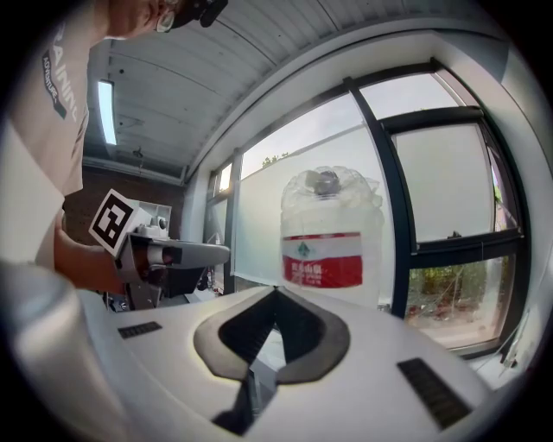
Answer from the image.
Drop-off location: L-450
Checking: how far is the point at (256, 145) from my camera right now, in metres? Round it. From the lens, the point at (256, 145) is about 1.64 meters away.
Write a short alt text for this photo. Gripper facing a large water bottle by a window
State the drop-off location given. L-450
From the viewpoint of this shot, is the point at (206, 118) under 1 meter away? no
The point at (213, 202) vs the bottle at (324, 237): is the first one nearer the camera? no
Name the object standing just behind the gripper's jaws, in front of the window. It is a large clear plastic water bottle with a red and white label.
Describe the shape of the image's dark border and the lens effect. Dark rounded corners with fisheye distortion
